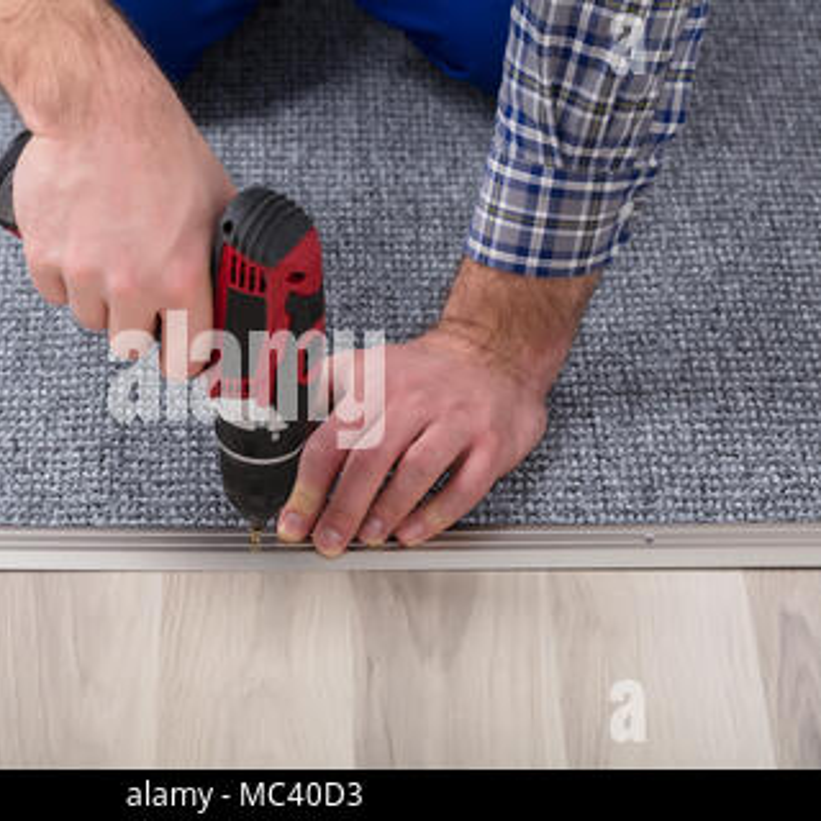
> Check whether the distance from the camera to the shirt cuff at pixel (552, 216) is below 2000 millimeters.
Yes.
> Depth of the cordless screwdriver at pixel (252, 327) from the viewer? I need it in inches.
Around 25.4 inches.
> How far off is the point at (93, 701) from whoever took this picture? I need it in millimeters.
Around 780 millimeters.
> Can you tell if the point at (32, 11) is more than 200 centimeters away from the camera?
No.
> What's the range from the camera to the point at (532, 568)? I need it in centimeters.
Around 80.8 centimeters.
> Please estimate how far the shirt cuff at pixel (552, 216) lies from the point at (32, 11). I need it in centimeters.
Around 26.5 centimeters.
